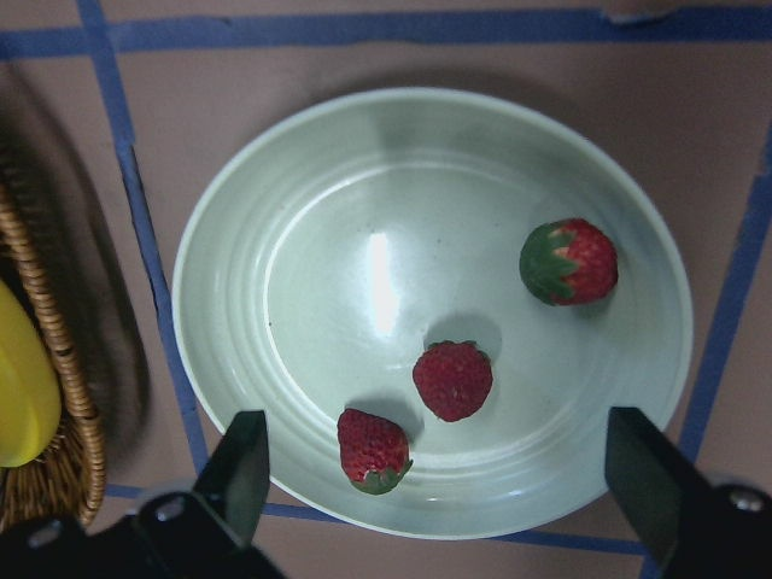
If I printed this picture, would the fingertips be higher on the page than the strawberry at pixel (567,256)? No.
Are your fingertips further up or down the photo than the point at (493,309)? Down.
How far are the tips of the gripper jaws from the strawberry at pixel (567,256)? 7.3 centimeters.
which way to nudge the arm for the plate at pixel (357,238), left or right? Left.
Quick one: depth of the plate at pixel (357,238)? 21.8 centimeters.
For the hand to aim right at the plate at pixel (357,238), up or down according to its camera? Up.
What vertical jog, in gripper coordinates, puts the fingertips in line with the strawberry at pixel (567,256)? 4.2 centimeters up.
